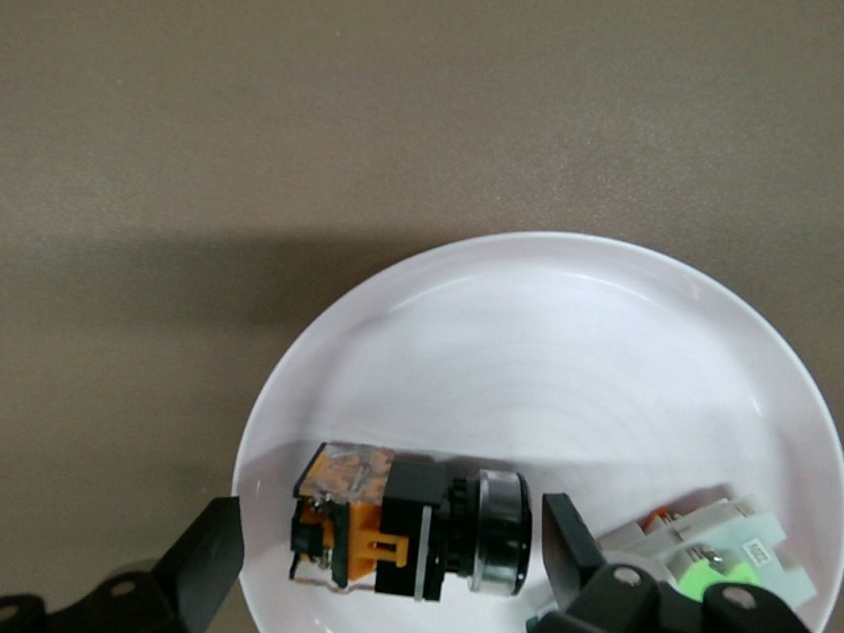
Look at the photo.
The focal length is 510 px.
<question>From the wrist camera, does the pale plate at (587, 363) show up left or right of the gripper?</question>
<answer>right</answer>
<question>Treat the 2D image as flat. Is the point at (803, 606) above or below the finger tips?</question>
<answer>below</answer>
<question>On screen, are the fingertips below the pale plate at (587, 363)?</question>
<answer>yes</answer>
